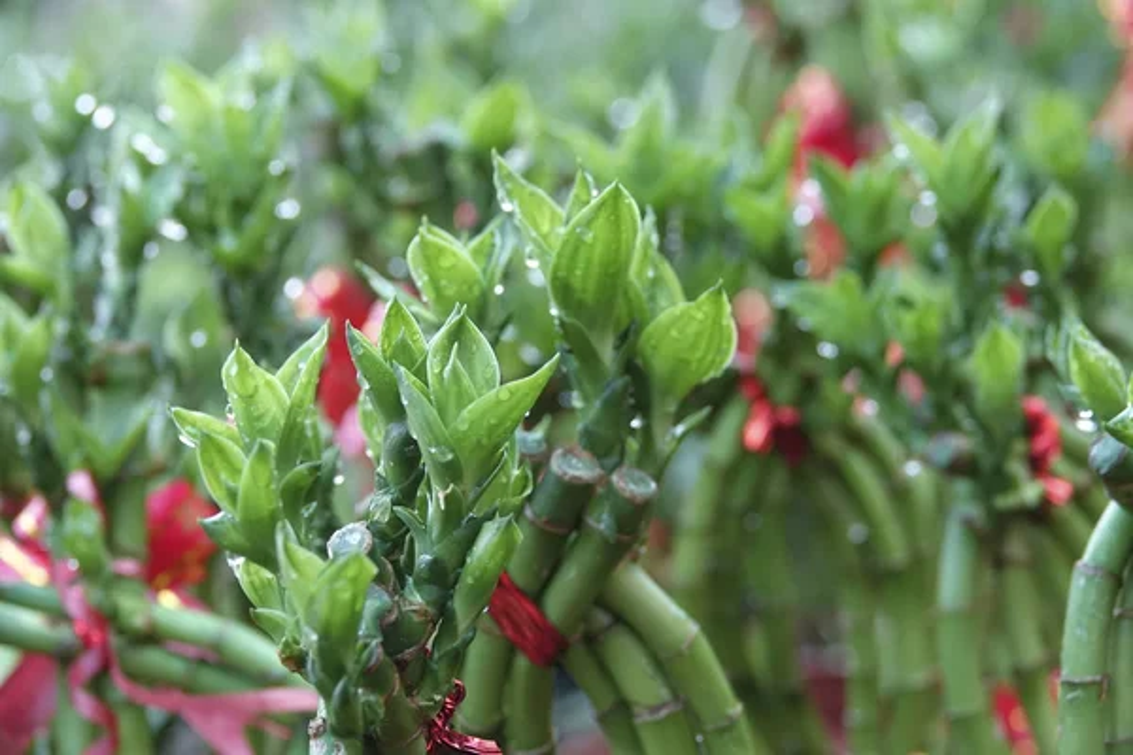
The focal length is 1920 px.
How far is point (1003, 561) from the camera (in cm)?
58.7
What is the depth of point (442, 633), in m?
0.45
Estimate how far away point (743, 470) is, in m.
0.63
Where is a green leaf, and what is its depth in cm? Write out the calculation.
Position in the image: (595, 261)
Endpoints: (578, 323), (616, 184)
Apparent span = sqrt((616 - 578)**2 + (323 - 184)**2) = 144 px
True span ~ 3.6 cm
Distance = focal length * true span / apparent span = 1920 * 3.6 / 144 = 48.0 cm
